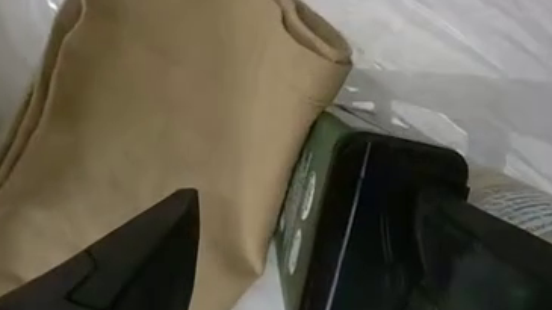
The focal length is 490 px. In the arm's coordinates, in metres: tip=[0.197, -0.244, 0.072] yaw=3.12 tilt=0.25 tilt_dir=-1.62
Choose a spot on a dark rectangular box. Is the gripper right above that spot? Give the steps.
Dark rectangular box: pixel (365, 248)
Where the gripper would land: (310, 202)
Gap right in the picture ≈ 0.012 m
Gap up in the picture ≈ -0.011 m
Picture right, in the arm's axes = (cos(yaw), sin(yaw)) = (cos(3.12), sin(3.12)) = (-1.000, 0.022)
Picture up, in the arm's axes = (-sin(yaw), cos(yaw)) = (-0.022, -1.000)
Move = gap right × picture right + gap up × picture up = 0.012 × (-1.000, 0.022) + (-0.011) × (-0.022, -1.000) = (-0.012, 0.011) m
Target = tip + move = (0.197, -0.244) + (-0.012, 0.011) = (0.185, -0.233) m
Length of the move = √((-0.012)² + 0.011²) = 0.016 m
Lined up (within 0.02 m)? 0.016 < 0.02, so yes
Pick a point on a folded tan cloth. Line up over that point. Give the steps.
Folded tan cloth: pixel (161, 111)
Where the gripper would land: (310, 202)
Gap right in the picture ≈ -0.049 m
Gap up in the picture ≈ 0.018 m
Picture right, in the arm's axes = (cos(yaw), sin(yaw)) = (cos(3.12), sin(3.12)) = (-1.000, 0.022)
Picture up, in the arm's axes = (-sin(yaw), cos(yaw)) = (-0.022, -1.000)
Move = gap right × picture right + gap up × picture up = -0.049 × (-1.000, 0.022) + 0.018 × (-0.022, -1.000) = (0.049, -0.019) m
Target = tip + move = (0.197, -0.244) + (0.049, -0.019) = (0.246, -0.263) m
Length of the move = √(0.049² + (-0.019)²) = 0.053 m
Lined up to begin with (within 0.02 m)? 0.053 ≥ 0.02, so no
